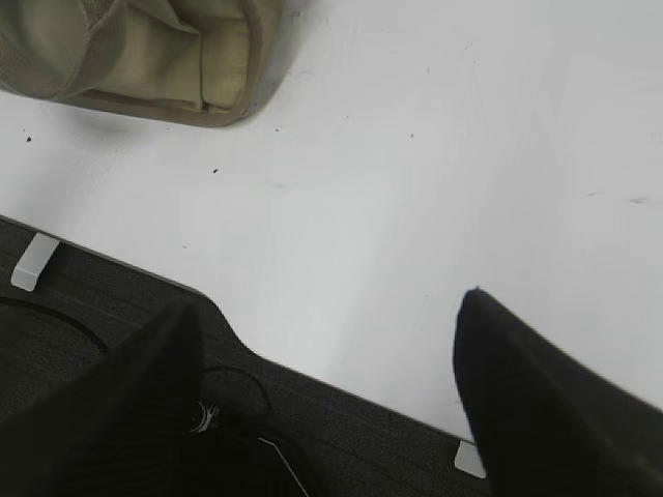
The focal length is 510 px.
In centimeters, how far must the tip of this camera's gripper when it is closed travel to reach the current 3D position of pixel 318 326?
20.5

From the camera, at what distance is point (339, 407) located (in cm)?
101.4

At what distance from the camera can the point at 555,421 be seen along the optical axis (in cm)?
7.3

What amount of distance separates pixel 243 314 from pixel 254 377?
769 mm

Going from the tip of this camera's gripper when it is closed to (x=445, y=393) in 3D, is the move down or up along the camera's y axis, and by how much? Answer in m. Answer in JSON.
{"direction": "down", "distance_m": 0.072}

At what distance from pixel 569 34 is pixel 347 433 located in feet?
2.712

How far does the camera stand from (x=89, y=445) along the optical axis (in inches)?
2.68

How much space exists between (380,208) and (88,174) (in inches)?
8.43

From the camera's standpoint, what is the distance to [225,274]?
1.114ft

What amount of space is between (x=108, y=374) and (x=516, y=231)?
0.301m

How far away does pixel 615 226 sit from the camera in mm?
337

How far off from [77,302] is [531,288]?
1.072m

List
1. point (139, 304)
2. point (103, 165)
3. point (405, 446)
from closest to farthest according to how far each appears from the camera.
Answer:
point (103, 165) < point (405, 446) < point (139, 304)

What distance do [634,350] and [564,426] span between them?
0.282 m

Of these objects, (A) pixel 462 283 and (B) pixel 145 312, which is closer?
(A) pixel 462 283

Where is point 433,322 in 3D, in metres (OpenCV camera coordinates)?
(0.063, 0.058, 0.320)

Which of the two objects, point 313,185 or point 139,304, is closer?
point 313,185

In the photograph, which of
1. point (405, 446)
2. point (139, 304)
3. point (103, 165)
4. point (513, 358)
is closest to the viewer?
point (513, 358)

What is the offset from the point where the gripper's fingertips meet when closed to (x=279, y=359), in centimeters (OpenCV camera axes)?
(-3.3, 5.6, 19.6)

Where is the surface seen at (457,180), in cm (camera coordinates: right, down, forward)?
(8.7, -3.4, 35.6)

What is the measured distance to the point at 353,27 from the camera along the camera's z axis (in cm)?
41.7

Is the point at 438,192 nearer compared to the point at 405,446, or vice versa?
the point at 438,192

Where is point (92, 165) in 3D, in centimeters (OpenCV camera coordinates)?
(-17.7, -4.8, 37.7)

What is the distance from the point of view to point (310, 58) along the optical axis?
0.406m

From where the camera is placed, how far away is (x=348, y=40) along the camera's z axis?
16.20 inches

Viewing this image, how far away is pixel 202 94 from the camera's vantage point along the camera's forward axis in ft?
1.214

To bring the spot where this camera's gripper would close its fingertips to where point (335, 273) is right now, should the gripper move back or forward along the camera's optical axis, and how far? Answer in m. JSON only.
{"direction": "forward", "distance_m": 0.214}
